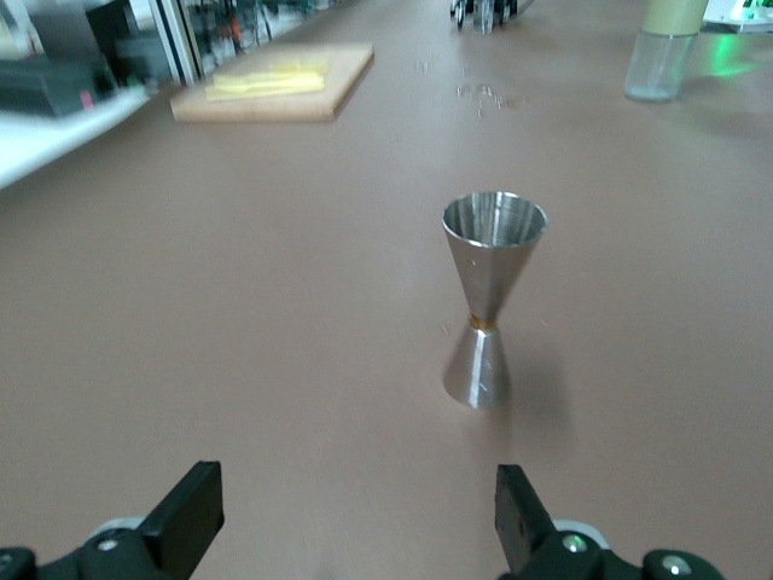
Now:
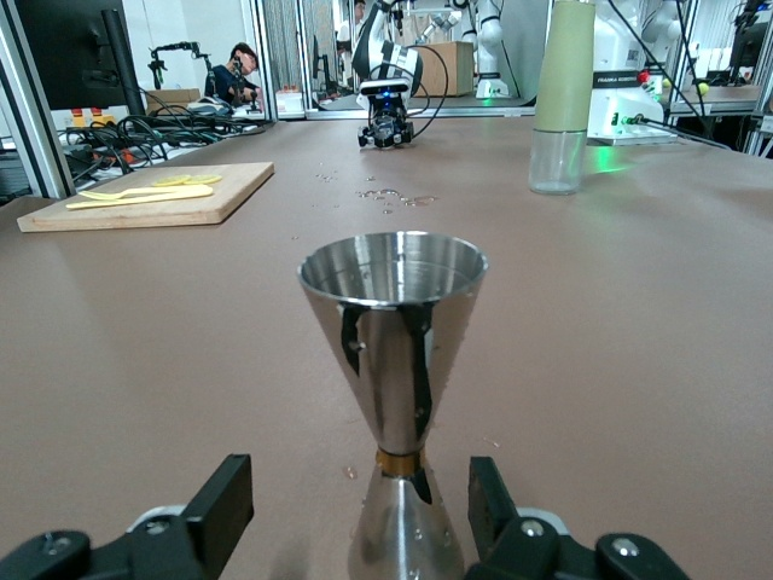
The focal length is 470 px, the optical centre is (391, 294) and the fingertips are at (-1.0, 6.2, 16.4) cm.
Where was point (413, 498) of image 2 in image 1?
[488, 345]
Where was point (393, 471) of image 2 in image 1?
[477, 327]
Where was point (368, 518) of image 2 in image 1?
[458, 353]
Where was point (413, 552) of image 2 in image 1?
[484, 373]
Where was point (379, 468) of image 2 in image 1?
[471, 323]
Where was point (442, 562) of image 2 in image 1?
[499, 382]
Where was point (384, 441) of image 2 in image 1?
[474, 310]
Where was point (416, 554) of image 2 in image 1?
[486, 375]
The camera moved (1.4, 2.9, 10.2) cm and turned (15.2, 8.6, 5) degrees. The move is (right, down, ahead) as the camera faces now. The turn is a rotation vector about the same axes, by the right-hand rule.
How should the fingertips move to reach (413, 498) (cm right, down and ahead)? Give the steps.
Match in image 1: (488, 345)
Lens distortion: small, but there's too little parallax to triangulate reliably
Depth by eye ≈ 14.9 cm
Right of the camera = (x - centre x) * depth / focal length = (413 - 391) * 14.9 / 470 = 0.7 cm
Down from the camera = (y - centre y) * depth / focal length = (498 - 294) * 14.9 / 470 = 6.5 cm
From the fingertips = (right, down, depth) - fingertips = (0.7, 6.5, 14.9) - (-1.0, 6.2, 16.4) = (1.7, 0.3, -1.5) cm
Between the fingers? yes
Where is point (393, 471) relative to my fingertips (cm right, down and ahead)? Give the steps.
Match in image 1: (477, 327)
Lens distortion: small, but there's too little parallax to triangulate reliably
Depth by eye ≈ 14.5 cm
Right of the camera = (x - centre x) * depth / focal length = (393 - 391) * 14.5 / 470 = 0.1 cm
Down from the camera = (y - centre y) * depth / focal length = (471 - 294) * 14.5 / 470 = 5.5 cm
From the fingertips = (right, down, depth) - fingertips = (0.1, 5.5, 14.5) - (-1.0, 6.2, 16.4) = (1.1, -0.7, -1.9) cm
Between the fingers? yes
